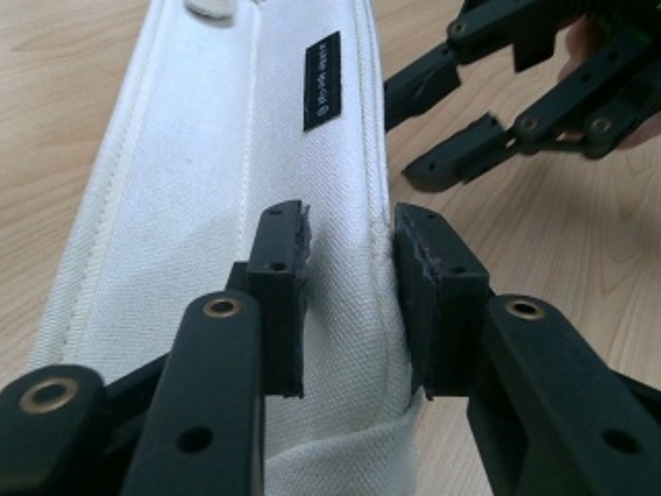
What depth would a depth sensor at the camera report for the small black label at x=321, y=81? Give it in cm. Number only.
17.2

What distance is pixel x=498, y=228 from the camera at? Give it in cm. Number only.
23.7

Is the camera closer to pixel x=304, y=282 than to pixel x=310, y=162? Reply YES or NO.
YES

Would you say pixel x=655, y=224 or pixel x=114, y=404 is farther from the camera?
pixel x=655, y=224

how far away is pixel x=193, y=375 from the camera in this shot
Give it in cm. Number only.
6.0

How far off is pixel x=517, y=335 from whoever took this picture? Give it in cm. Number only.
6.9

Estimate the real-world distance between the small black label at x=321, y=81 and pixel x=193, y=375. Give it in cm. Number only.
14.0

